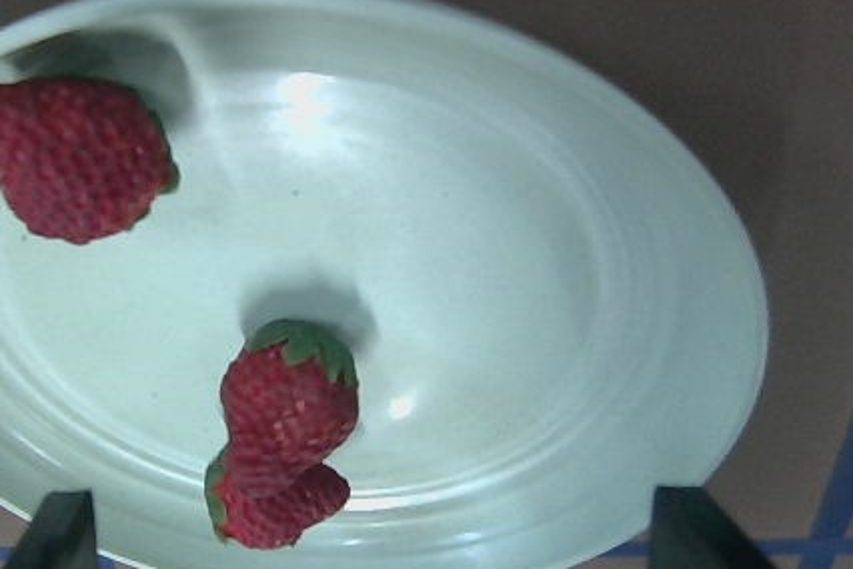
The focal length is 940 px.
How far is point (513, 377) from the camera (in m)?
0.225
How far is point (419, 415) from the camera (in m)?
0.240
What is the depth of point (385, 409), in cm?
24.0
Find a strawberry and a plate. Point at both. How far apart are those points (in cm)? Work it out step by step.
Strawberry: at (77, 149), depth ≈ 15.8 cm
Plate: at (411, 179), depth ≈ 18.4 cm
Gap in the image plane ≈ 5.9 cm
Depth gap = 18.4 − 15.8 = 2.6 cm
Distance = √(gap in the image plane² + depth gap²) = √(5.9² + 2.6²) = 6.4 cm
